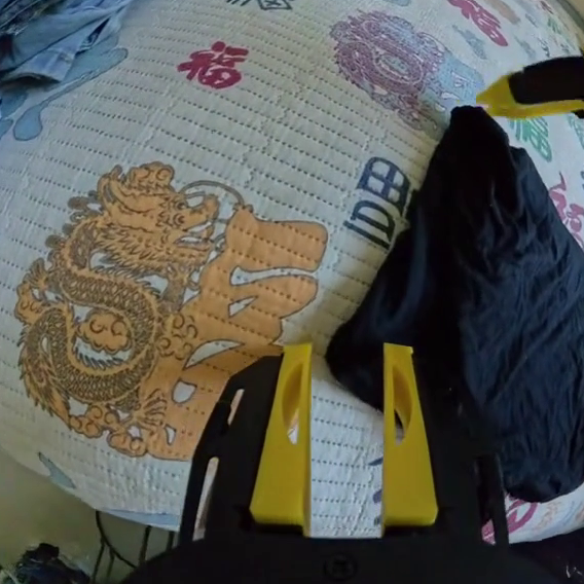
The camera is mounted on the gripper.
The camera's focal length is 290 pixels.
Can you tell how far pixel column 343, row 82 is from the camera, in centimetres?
approximately 20.5cm
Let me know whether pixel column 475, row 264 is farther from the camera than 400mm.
nope
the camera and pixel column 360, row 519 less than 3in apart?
nope
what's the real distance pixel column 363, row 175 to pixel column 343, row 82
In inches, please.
approximately 3.5in
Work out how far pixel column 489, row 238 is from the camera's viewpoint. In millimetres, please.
approximately 179mm
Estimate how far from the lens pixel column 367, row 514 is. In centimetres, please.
approximately 17.2cm
